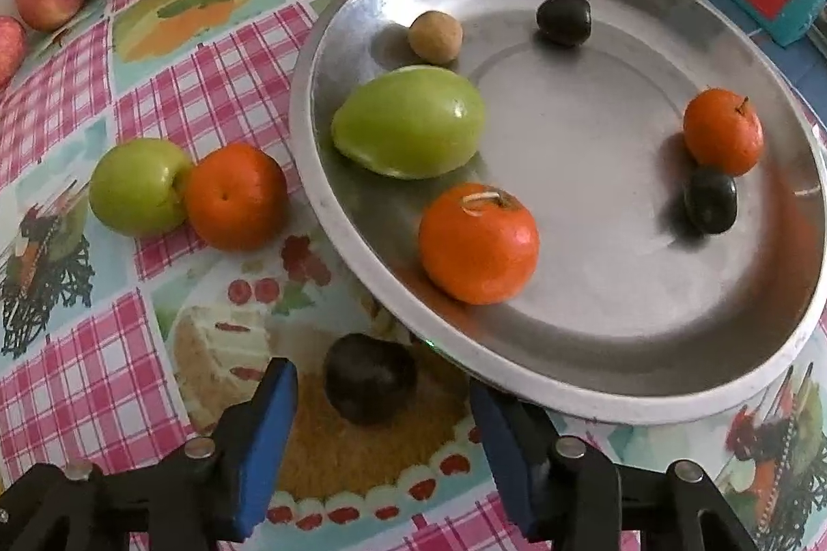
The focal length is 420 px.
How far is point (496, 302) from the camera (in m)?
0.132
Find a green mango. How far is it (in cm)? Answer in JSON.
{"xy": [409, 121], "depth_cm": 12.4}
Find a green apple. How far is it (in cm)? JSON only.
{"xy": [137, 186], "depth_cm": 13.0}
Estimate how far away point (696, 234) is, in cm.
13.4
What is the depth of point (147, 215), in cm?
13.4
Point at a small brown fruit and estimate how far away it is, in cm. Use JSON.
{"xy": [435, 36], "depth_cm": 16.1}
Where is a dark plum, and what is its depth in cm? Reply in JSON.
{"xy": [370, 377], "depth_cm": 11.6}
